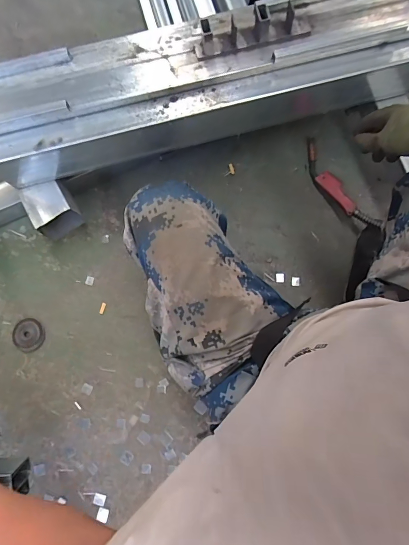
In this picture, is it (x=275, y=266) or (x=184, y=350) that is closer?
(x=184, y=350)

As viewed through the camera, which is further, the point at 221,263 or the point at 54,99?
the point at 54,99

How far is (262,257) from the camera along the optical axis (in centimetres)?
95.2

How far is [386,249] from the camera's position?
570 millimetres

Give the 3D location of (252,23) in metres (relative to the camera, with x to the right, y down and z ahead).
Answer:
(0.104, -0.542, 0.747)

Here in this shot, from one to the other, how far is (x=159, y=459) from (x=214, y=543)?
0.800 metres

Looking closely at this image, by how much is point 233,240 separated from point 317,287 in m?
0.257

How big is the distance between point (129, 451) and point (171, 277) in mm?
602

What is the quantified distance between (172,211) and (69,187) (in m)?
0.600

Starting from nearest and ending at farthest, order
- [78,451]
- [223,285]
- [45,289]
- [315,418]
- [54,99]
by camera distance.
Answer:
[315,418], [223,285], [54,99], [78,451], [45,289]

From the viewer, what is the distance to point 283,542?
5.53 inches

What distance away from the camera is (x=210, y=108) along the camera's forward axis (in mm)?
736

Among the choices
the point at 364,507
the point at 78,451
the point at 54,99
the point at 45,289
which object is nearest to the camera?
the point at 364,507

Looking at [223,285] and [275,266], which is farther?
[275,266]

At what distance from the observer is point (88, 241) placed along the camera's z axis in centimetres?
98.2

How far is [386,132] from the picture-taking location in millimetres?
511

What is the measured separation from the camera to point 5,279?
3.240ft

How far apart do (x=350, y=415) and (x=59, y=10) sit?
1.437 m

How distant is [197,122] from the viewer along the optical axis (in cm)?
76.8

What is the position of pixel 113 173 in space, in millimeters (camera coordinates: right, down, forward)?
(-262, -285, 989)

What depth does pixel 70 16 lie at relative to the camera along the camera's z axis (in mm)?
1121

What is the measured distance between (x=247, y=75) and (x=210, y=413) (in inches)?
26.57

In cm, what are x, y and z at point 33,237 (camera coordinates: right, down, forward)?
(-49.5, -10.1, 100.0)
